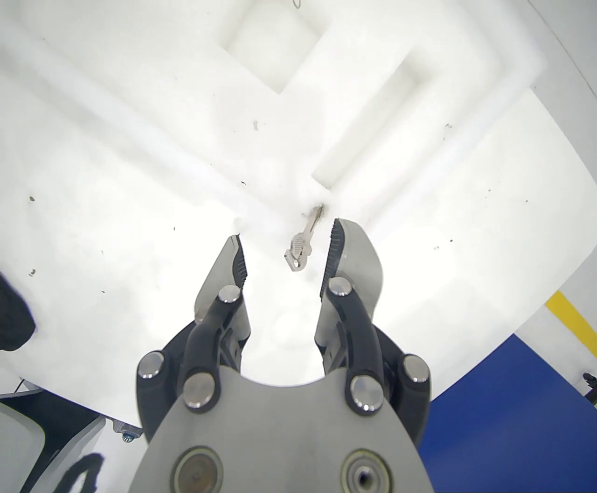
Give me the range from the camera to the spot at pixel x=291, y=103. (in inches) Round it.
6 in
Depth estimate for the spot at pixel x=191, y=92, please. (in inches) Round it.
5 in
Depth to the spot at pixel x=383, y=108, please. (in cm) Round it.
15 cm
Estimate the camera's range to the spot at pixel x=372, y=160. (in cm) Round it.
16 cm
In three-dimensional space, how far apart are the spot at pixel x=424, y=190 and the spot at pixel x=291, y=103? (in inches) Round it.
5 in
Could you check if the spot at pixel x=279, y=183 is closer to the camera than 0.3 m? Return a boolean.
true
